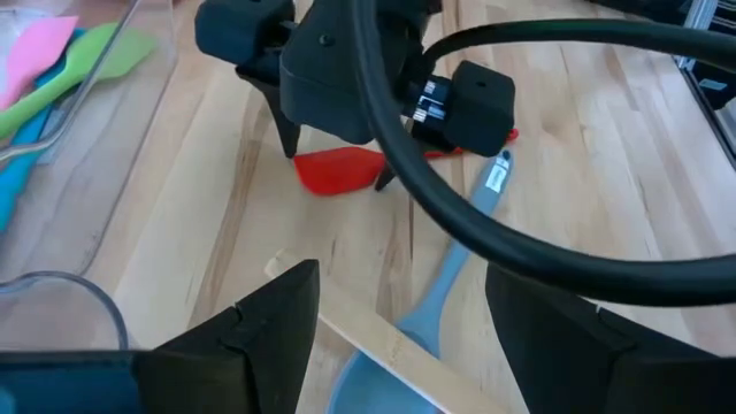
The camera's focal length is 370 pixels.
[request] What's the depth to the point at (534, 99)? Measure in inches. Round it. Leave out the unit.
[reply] 15
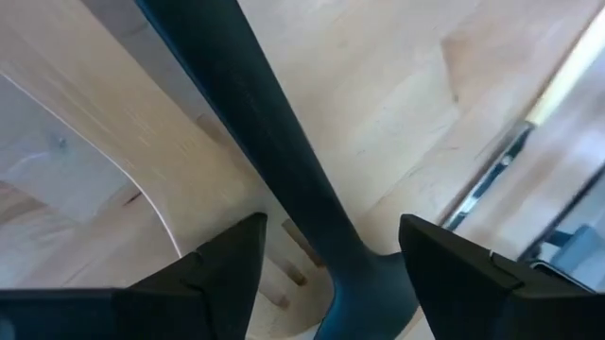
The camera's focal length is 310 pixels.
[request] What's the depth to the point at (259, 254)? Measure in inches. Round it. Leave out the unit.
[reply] 4
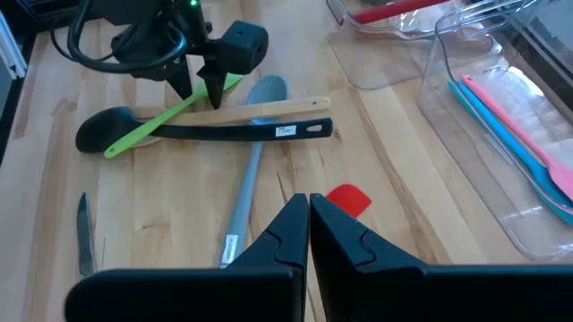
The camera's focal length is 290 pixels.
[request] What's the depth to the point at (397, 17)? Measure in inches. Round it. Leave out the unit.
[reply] 17
